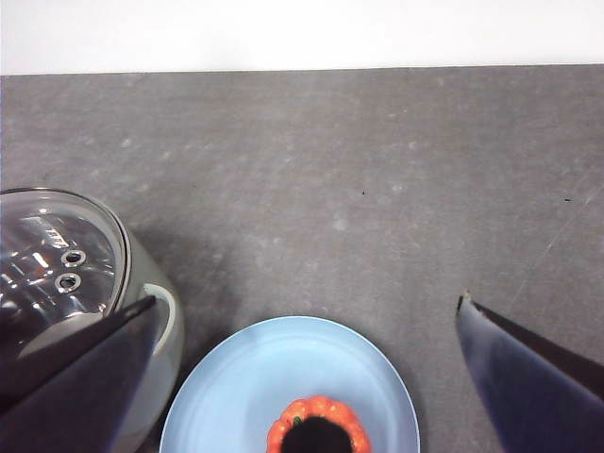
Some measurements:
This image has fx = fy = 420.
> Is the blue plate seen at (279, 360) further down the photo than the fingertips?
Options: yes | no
yes
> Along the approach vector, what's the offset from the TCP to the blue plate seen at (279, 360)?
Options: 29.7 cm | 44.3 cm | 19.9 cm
19.9 cm
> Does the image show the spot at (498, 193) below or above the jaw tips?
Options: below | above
above
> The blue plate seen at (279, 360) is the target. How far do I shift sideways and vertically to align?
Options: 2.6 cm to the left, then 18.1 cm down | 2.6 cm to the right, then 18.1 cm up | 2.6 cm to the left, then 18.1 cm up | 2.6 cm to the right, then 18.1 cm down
2.6 cm to the left, then 18.1 cm down
